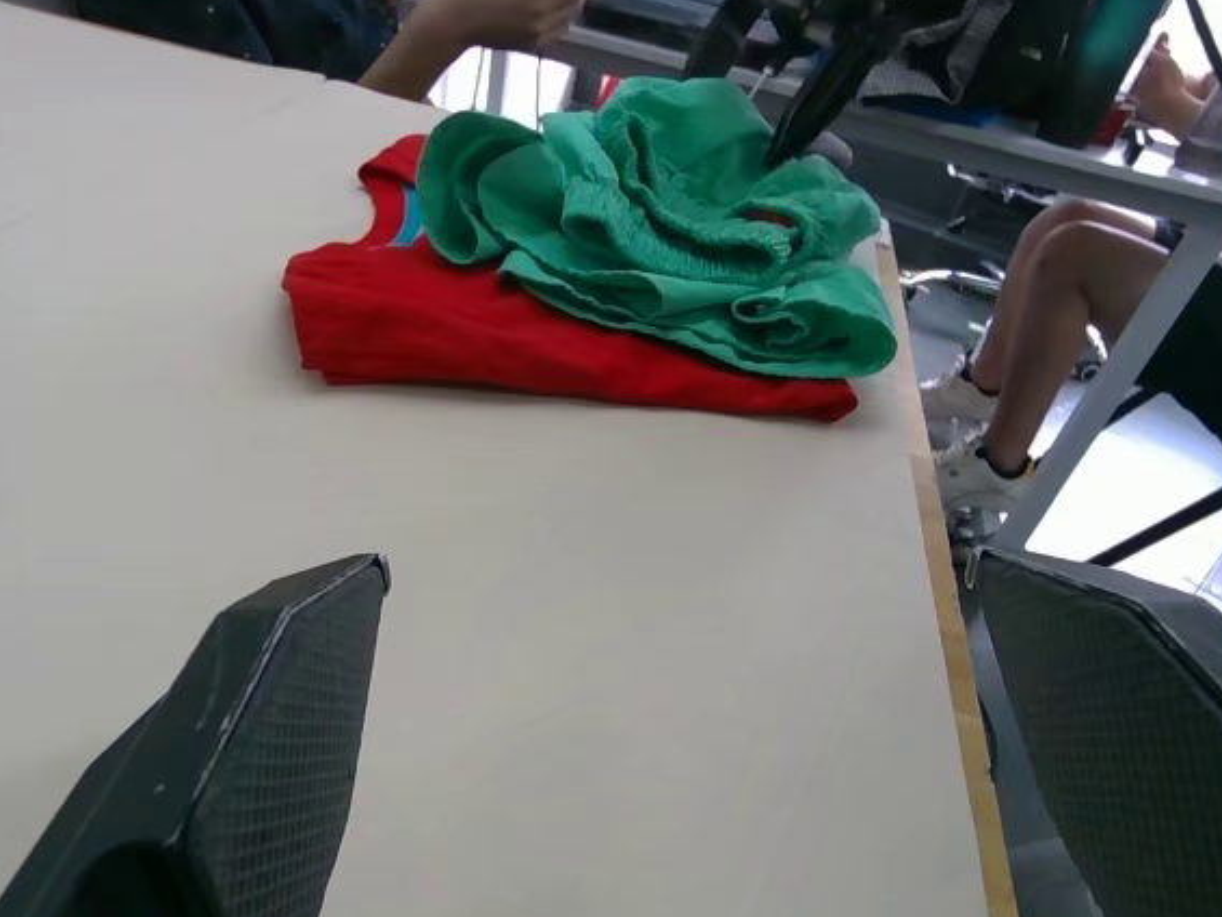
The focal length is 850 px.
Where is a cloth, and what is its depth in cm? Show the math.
Pixel: (641, 217)
Endpoints: (436, 130), (848, 261)
Apparent size = sqrt((848 - 436)^2 + (261 - 130)^2) = 432 px
True size ≈ 20.2 cm
Depth = focal length * true size / apparent size = 850 * 20.2 / 432 = 39.7 cm
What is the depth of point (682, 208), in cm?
39.8
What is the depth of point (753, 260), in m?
0.383
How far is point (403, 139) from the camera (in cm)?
49.9
